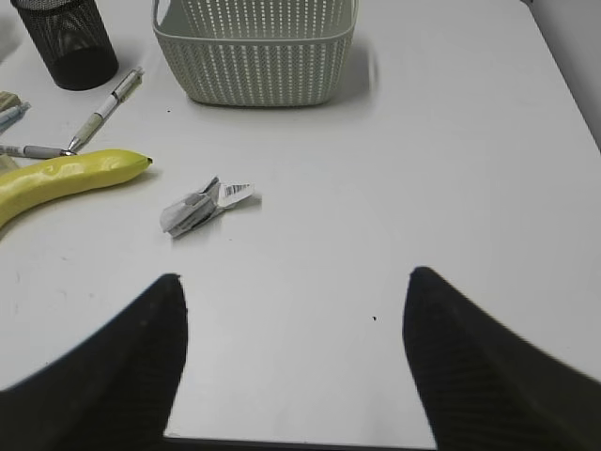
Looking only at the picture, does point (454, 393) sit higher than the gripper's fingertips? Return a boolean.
False.
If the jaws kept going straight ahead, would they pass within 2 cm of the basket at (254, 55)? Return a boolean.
false
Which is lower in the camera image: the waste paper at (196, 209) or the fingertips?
In the camera image, the fingertips appear lower than the waste paper at (196, 209).
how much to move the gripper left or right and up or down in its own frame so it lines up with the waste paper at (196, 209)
It's 8.3 cm left and 9.3 cm down.
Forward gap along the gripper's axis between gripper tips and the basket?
The basket is 37.4 cm ahead.
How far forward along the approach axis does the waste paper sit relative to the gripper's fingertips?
It's 26.4 cm.
